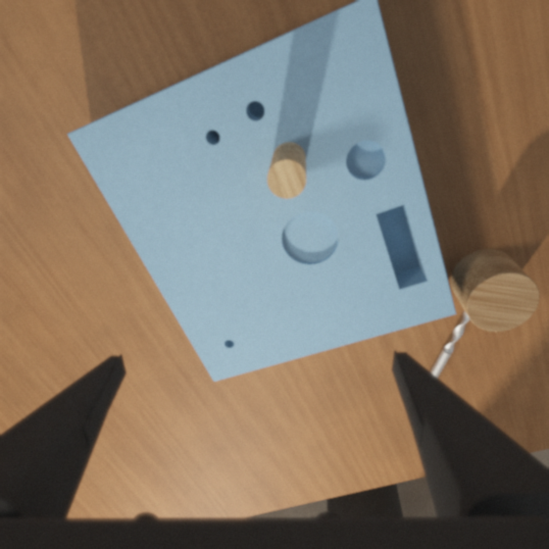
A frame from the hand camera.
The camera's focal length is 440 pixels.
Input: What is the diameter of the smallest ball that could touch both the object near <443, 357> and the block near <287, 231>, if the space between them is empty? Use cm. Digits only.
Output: 2
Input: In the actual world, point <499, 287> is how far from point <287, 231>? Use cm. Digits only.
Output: 13
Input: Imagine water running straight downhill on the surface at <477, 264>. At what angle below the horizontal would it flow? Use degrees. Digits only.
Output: 90
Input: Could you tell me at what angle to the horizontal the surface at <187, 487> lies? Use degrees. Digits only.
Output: 0
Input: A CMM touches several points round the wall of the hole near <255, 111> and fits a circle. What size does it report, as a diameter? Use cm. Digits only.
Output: 1
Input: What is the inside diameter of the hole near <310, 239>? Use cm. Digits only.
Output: 3
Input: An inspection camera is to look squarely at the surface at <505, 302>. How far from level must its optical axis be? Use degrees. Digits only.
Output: 90
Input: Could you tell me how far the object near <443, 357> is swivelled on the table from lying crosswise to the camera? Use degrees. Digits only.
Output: 75
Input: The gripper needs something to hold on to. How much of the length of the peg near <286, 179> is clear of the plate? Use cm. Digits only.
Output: 4
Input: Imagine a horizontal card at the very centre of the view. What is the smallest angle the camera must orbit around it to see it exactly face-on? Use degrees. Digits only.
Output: 28
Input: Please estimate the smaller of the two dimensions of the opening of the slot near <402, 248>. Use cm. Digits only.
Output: 2
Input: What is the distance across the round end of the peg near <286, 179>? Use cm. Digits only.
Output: 2
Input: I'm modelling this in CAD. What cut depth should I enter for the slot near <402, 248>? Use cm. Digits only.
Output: 2
